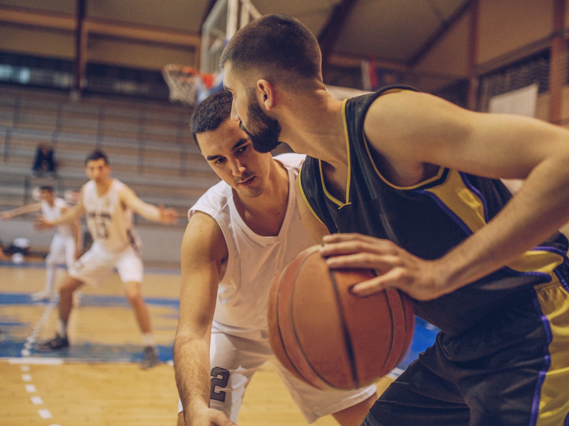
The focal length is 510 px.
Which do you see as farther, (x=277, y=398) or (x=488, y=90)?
(x=488, y=90)

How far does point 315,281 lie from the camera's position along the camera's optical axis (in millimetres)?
1342

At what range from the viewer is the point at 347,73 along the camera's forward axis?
60.2 ft

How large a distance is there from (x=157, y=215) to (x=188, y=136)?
12089mm

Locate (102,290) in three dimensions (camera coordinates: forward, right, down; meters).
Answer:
(9.83, -3.56, 1.51)

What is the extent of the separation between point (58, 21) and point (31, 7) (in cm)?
81

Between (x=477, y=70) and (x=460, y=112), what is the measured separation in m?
15.7

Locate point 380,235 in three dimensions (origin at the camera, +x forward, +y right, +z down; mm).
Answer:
(1558, 294, 71)

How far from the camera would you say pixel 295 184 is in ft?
6.83

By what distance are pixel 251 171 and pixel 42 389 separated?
3.10 metres

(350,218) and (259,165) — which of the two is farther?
(259,165)

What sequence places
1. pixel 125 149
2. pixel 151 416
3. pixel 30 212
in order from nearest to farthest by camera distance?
pixel 151 416 → pixel 30 212 → pixel 125 149

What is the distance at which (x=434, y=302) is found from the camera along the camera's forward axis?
153 cm

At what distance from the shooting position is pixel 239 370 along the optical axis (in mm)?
2463

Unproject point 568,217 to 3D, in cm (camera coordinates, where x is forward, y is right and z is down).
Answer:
(113, 63, 1)

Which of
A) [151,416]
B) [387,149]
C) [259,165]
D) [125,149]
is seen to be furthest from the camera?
[125,149]

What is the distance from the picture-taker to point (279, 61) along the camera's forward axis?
5.12 feet

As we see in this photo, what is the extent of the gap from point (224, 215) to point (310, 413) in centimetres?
108

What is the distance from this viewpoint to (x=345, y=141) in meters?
1.52

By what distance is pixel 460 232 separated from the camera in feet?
4.63

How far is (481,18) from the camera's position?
50.0ft

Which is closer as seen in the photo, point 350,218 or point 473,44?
point 350,218

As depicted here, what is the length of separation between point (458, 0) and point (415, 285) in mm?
16767
